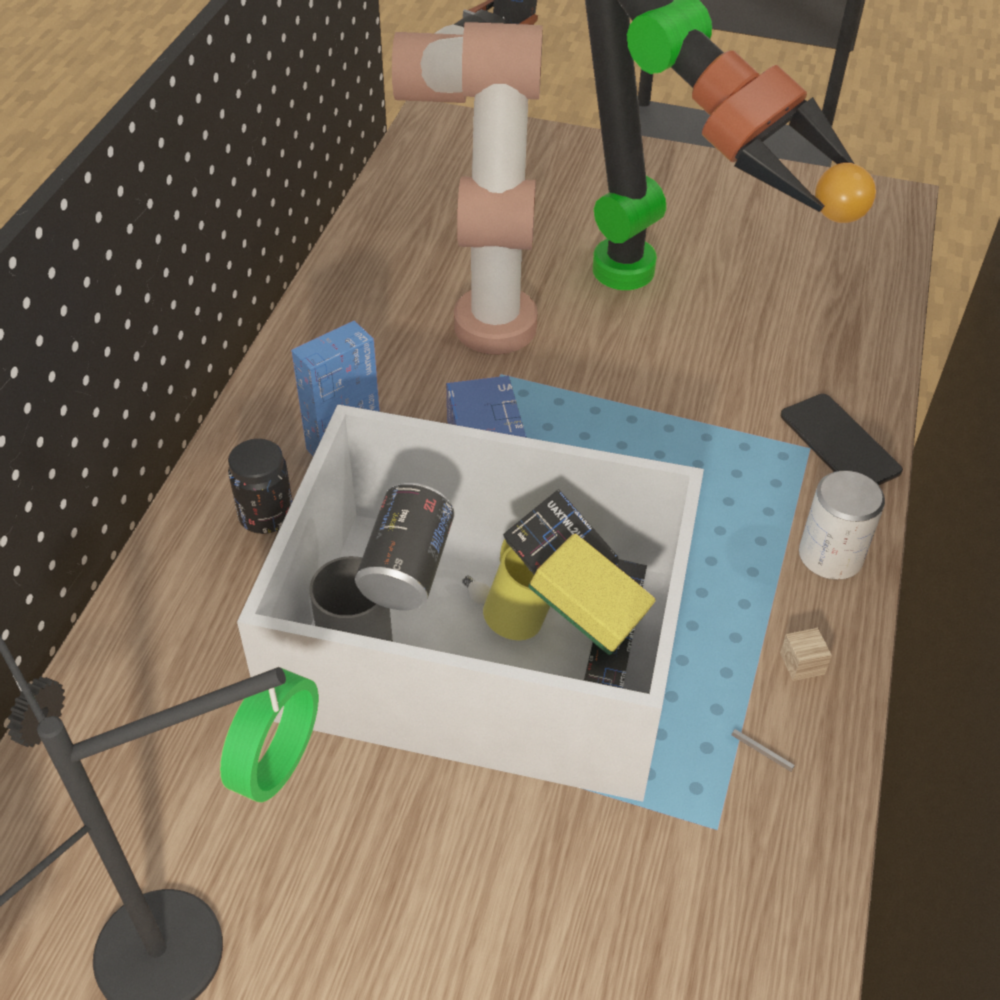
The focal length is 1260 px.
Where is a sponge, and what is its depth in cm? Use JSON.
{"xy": [591, 593], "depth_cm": 122.1}
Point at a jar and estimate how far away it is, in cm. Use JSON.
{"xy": [259, 485], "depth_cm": 140.5}
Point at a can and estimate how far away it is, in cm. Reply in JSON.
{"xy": [841, 524], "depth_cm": 136.2}
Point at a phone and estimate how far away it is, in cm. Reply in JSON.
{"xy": [839, 439], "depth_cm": 157.2}
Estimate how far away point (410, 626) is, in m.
1.379
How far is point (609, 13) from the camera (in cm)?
153.7
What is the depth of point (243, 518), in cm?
145.2
